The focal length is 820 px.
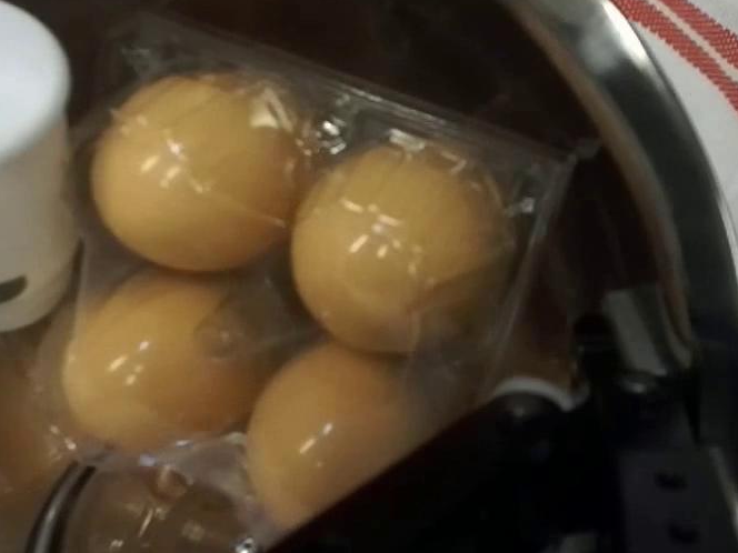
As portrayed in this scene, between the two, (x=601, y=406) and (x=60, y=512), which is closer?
(x=601, y=406)

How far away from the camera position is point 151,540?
22.3 cm

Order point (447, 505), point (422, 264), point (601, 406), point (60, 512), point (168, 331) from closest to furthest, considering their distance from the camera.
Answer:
point (447, 505) → point (601, 406) → point (422, 264) → point (168, 331) → point (60, 512)

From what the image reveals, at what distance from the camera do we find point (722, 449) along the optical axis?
0.400 ft

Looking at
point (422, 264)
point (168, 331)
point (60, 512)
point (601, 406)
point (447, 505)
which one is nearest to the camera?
point (447, 505)

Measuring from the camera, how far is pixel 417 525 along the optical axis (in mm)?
97

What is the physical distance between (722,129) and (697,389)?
0.136 meters

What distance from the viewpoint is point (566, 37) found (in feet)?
0.434

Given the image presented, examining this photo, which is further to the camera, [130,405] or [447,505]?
[130,405]

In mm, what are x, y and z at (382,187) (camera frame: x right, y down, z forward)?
(3, -18, 169)

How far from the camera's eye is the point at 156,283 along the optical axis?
0.198 meters

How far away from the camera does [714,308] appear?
0.424 feet

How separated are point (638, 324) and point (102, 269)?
4.97 inches

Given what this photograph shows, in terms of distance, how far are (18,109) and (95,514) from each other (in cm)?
11.3

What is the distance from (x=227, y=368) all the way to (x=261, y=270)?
0.024 m

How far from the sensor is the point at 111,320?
0.197 meters

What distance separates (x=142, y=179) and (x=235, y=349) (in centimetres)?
4.5

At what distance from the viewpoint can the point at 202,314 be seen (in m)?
0.196

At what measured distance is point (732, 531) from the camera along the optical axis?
87 millimetres

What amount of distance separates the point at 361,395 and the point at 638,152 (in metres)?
0.080

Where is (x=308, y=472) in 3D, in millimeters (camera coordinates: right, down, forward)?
(-12, 41, 174)

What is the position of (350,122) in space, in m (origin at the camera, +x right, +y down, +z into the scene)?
(-0.004, -0.035, 0.186)
